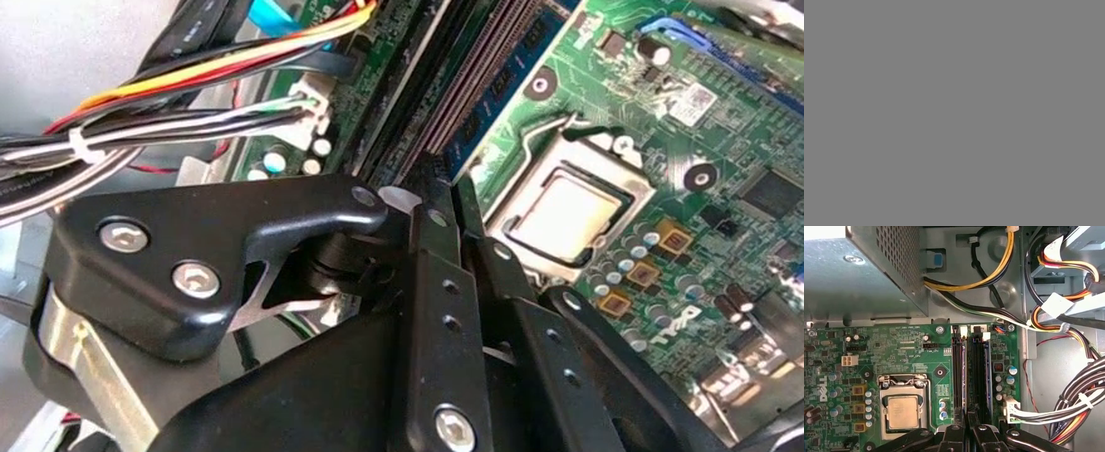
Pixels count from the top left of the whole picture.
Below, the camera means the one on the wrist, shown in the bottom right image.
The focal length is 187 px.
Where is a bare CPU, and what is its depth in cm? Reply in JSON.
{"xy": [902, 409], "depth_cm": 18.5}
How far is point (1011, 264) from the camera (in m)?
0.204
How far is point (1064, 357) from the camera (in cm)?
20.7
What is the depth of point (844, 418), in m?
0.190
